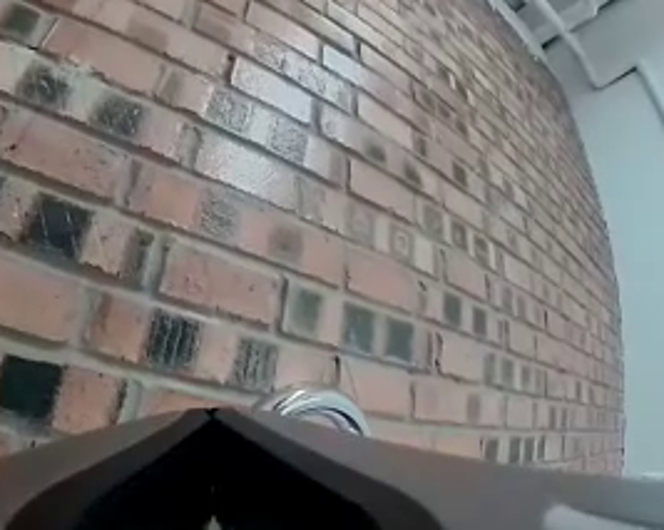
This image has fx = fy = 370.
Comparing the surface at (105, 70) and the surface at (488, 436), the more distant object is the surface at (488, 436).
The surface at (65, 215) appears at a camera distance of 23.5 centimeters.
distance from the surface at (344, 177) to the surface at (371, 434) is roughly 29.0 centimeters
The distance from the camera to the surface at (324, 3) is 53.2 centimeters.
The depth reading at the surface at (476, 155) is 71.7 centimeters.
